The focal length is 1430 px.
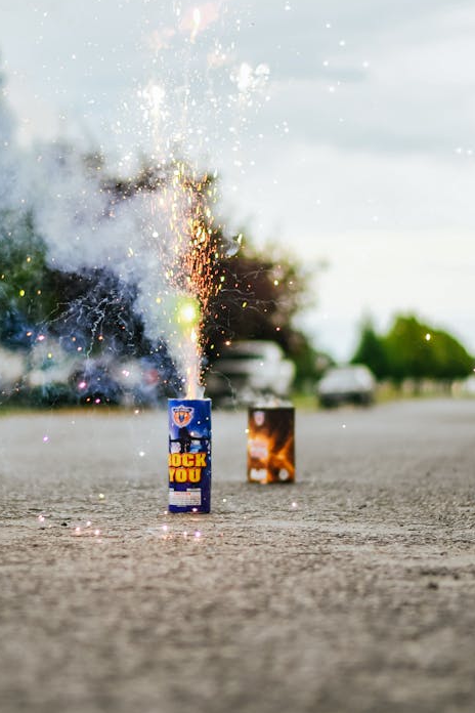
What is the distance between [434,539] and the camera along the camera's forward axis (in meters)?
7.05

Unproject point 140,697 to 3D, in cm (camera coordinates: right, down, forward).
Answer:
(-24, 86, 362)

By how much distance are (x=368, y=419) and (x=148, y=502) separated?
773 inches

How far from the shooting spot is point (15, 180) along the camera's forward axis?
15.2 m

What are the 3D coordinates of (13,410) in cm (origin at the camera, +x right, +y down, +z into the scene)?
(-463, 111, 2948)

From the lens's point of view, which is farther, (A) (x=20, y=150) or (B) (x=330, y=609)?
(A) (x=20, y=150)

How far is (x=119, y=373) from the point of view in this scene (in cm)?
1605

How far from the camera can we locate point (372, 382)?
150 feet

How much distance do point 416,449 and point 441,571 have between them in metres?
10.5

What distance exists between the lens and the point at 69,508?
856 cm

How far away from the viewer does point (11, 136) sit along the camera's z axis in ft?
48.9

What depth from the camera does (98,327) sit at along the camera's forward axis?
11.1 metres

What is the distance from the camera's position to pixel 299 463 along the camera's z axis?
44.0 feet

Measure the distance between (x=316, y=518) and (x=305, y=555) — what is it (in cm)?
174

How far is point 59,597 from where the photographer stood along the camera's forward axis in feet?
16.7

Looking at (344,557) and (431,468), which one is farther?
(431,468)

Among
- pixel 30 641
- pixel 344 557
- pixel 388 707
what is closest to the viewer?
pixel 388 707

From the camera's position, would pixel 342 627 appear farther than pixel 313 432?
No

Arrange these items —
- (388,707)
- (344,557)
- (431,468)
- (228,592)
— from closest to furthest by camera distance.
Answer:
(388,707)
(228,592)
(344,557)
(431,468)

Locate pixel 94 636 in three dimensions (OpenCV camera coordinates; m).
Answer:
(-0.44, 0.85, 4.37)

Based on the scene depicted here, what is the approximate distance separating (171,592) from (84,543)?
5.19 feet

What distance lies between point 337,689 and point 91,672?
0.67 metres

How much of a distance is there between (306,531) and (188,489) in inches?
40.1
